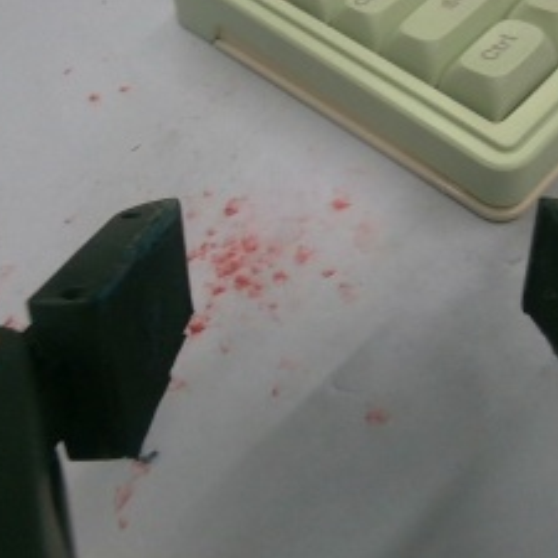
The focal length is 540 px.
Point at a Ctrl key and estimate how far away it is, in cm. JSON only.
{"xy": [509, 60], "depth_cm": 11.8}
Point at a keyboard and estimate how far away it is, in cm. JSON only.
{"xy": [477, 68], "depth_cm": 11.9}
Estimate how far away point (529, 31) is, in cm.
12.1
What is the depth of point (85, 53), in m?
0.209
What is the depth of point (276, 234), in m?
0.148
